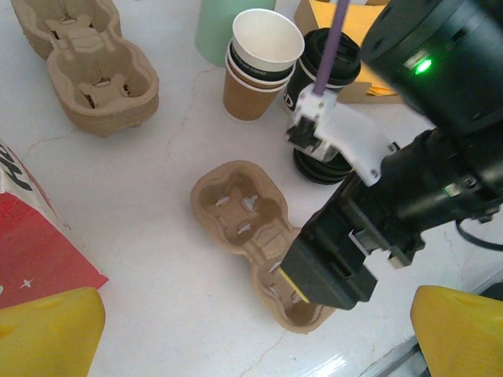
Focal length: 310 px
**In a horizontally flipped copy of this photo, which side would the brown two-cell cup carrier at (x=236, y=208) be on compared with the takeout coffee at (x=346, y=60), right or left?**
Right.

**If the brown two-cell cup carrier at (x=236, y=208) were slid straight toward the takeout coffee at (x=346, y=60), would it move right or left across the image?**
Right.

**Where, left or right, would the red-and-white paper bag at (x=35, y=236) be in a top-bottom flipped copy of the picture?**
Left.

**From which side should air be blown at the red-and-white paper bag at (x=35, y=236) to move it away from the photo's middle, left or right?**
Right.

